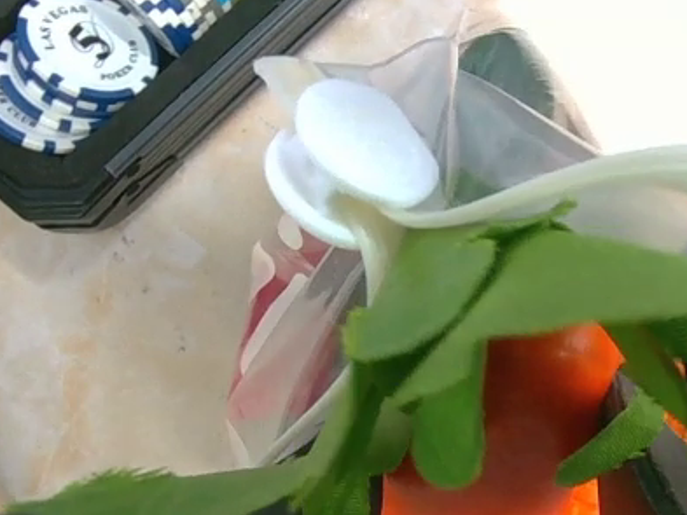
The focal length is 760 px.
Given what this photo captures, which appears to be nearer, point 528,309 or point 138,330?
point 528,309

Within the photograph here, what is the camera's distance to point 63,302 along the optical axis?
29.9 cm

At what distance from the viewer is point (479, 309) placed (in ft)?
0.21

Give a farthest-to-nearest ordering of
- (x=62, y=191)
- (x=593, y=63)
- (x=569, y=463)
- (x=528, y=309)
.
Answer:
1. (x=593, y=63)
2. (x=62, y=191)
3. (x=569, y=463)
4. (x=528, y=309)

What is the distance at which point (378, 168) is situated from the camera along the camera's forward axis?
7.3 cm

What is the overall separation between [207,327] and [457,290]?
0.24 metres

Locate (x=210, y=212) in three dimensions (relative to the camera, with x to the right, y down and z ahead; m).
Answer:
(-0.049, -0.017, 0.306)

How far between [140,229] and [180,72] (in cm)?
7.0

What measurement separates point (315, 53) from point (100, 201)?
108 millimetres

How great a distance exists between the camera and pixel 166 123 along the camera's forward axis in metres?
0.26

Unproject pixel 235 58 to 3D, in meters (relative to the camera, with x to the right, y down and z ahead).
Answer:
(-0.033, -0.064, 0.259)

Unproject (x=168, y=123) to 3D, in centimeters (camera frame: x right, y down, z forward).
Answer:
(-5.3, -4.2, 25.7)

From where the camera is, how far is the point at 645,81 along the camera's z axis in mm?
326

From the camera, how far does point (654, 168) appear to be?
0.06 metres

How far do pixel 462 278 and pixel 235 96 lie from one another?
23.4cm

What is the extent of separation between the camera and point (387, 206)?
72 mm

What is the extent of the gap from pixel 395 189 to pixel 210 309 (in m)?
0.24

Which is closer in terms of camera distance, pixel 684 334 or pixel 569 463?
pixel 684 334

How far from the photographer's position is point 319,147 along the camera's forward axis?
72 millimetres

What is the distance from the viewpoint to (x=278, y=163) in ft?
0.26

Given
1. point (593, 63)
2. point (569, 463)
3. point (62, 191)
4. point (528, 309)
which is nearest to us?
point (528, 309)

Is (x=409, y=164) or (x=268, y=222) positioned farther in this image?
(x=268, y=222)

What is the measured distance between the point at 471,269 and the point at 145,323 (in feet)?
0.82
